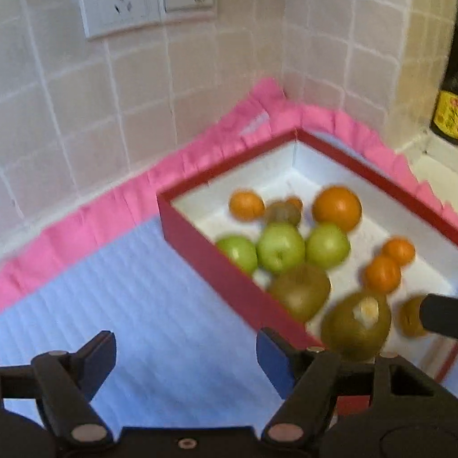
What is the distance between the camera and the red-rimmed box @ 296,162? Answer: ~431 millimeters
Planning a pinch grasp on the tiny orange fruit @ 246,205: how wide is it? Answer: ~39 millimeters
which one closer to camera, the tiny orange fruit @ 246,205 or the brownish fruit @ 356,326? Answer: The brownish fruit
